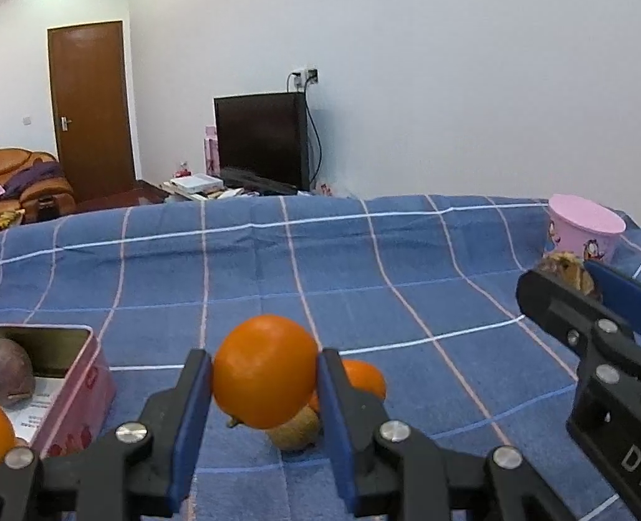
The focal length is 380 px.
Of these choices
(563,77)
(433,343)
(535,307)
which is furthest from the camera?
(563,77)

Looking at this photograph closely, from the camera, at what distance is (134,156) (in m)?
3.93

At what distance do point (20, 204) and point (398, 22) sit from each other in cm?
292.2

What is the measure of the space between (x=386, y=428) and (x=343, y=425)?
1.0cm

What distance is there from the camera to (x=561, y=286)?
0.12 meters

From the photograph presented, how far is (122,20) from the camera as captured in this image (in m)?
3.27

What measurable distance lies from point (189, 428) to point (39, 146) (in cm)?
435.5

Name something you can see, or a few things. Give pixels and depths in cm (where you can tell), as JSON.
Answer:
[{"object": "open pink tin", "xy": [75, 411], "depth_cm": 16.2}, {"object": "purple fruit", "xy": [3, 374], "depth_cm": 17.2}, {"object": "small brownish fruit", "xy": [296, 428]}]

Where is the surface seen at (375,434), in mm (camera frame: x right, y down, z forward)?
(13, 39, 79)

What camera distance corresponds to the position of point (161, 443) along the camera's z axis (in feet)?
0.23

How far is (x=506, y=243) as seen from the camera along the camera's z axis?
0.43m

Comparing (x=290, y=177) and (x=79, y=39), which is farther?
(x=79, y=39)

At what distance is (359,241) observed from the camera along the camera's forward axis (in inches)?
15.92

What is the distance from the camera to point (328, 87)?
1564 millimetres

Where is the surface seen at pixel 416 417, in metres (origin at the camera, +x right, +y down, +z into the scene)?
(0.062, 0.095, 0.216)

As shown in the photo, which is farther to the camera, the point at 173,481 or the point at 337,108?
the point at 337,108

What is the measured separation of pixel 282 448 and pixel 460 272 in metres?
0.29

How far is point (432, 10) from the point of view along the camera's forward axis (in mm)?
1074
